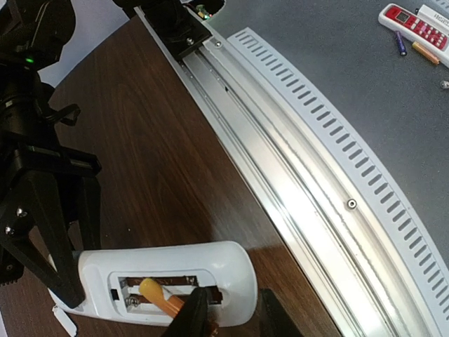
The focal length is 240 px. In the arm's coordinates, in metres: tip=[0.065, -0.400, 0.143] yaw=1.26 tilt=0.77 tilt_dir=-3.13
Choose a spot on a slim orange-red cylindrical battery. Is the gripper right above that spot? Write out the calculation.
Slim orange-red cylindrical battery: at (161, 298)
Going straight down, the gripper lands at: (236, 296)
Offset right in the picture ~ -0.035 m
Offset up in the picture ~ -0.004 m
Picture right, in the arm's axes = (cos(yaw), sin(yaw)) = (cos(1.26), sin(1.26)) = (0.306, 0.952)
Picture up, in the arm's axes = (-sin(yaw), cos(yaw)) = (-0.952, 0.306)
Move = offset right * picture right + offset up * picture up = -0.035 * (0.306, 0.952) + (-0.004) * (-0.952, 0.306) = (-0.007, -0.035) m
New position = tip + move = (0.065, -0.400) + (-0.007, -0.035) = (0.058, -0.435) m
Distance to move = sqrt((-0.007)**2 + (-0.035)**2) = 0.036 m
Lined up (within 0.02 m)? 0.036 >= 0.02, so no
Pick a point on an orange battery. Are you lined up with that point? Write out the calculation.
Orange battery: at (417, 45)
Going straight down, the gripper lands at: (236, 296)
Offset right in the picture ~ 0.221 m
Offset up in the picture ~ 0.254 m
Picture right, in the arm's axes = (cos(yaw), sin(yaw)) = (cos(1.26), sin(1.26)) = (0.306, 0.952)
Picture up, in the arm's axes = (-sin(yaw), cos(yaw)) = (-0.952, 0.306)
Move = offset right * picture right + offset up * picture up = 0.221 * (0.306, 0.952) + 0.254 * (-0.952, 0.306) = (-0.174, 0.288) m
New position = tip + move = (0.065, -0.400) + (-0.174, 0.288) = (-0.109, -0.112) m
Distance to move = sqrt((-0.174)**2 + 0.288**2) = 0.336 m
Lined up (within 0.02 m)? 0.336 >= 0.02, so no
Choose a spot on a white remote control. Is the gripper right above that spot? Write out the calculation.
White remote control: at (395, 17)
Going straight down, the gripper lands at: (236, 296)
Offset right in the picture ~ 0.205 m
Offset up in the picture ~ 0.303 m
Picture right, in the arm's axes = (cos(yaw), sin(yaw)) = (cos(1.26), sin(1.26)) = (0.306, 0.952)
Picture up, in the arm's axes = (-sin(yaw), cos(yaw)) = (-0.952, 0.306)
Move = offset right * picture right + offset up * picture up = 0.205 * (0.306, 0.952) + 0.303 * (-0.952, 0.306) = (-0.226, 0.288) m
New position = tip + move = (0.065, -0.400) + (-0.226, 0.288) = (-0.161, -0.112) m
Distance to move = sqrt((-0.226)**2 + 0.288**2) = 0.366 m
Lined up (within 0.02 m)? 0.366 >= 0.02, so no
